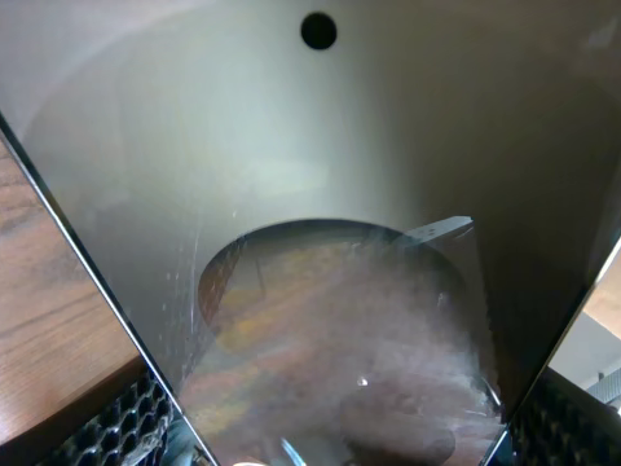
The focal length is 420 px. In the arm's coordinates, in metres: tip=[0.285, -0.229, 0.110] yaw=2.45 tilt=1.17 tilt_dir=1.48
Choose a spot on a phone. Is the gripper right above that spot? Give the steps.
Phone: at (340, 193)
Where the gripper would land: (339, 382)
Offset right in the image ≈ 0.026 m
Offset up in the image ≈ 0.034 m
Image right, in the arm's axes = (cos(yaw), sin(yaw)) = (cos(2.45), sin(2.45)) = (-0.770, 0.638)
Image up, in the arm's axes = (-sin(yaw), cos(yaw)) = (-0.638, -0.770)
Move = offset right × image right + offset up × image up = 0.026 × (-0.770, 0.638) + 0.034 × (-0.638, -0.770) = (-0.042, -0.010) m
New position = tip + move = (0.285, -0.229) + (-0.042, -0.010) = (0.243, -0.239) m
Distance to move = √((-0.042)² + (-0.010)²) = 0.043 m
Lined up (within 0.02 m)? 0.043 ≥ 0.02, so no
